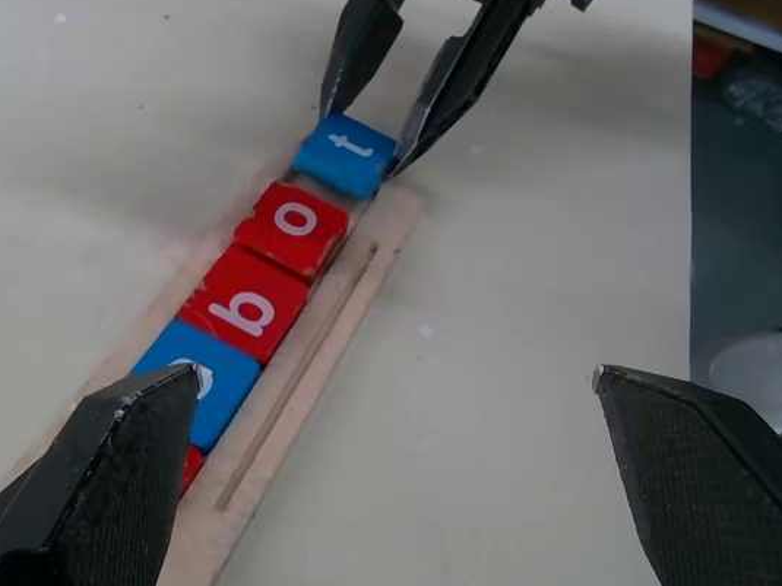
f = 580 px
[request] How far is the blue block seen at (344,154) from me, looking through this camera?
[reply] around 215 millimeters
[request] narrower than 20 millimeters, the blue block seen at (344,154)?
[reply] no
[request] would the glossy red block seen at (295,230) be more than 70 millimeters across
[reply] no
